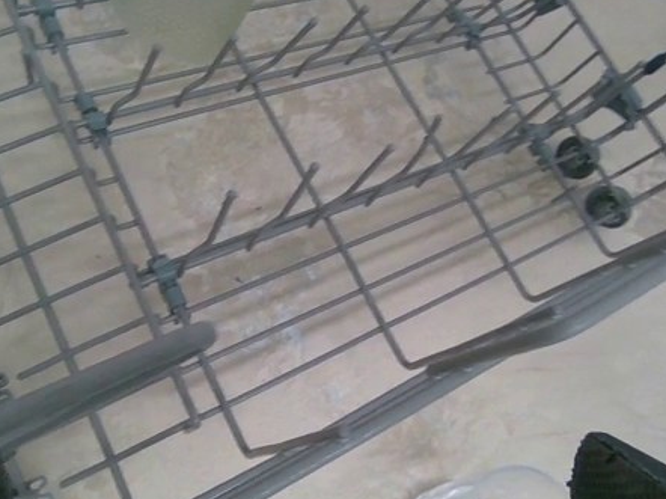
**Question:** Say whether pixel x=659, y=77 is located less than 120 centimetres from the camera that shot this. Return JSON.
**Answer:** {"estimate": true}

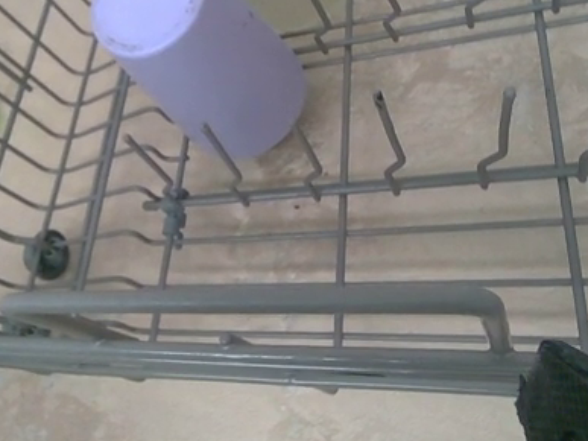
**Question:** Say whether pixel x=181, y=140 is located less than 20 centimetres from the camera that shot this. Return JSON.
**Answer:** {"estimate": false}

